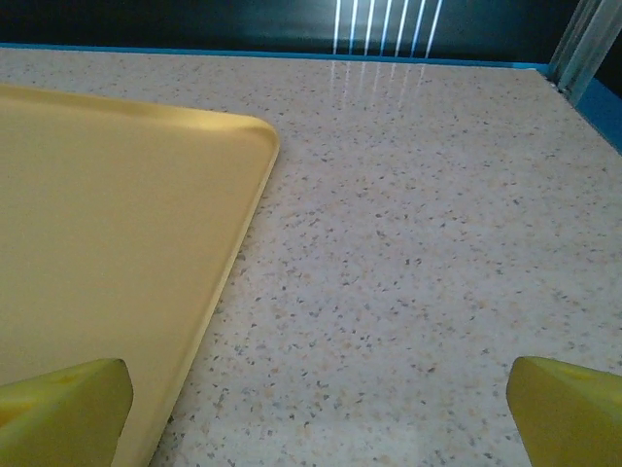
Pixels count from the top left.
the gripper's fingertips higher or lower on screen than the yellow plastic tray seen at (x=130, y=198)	lower
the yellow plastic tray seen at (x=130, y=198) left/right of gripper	left
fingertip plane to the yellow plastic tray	0.155 m
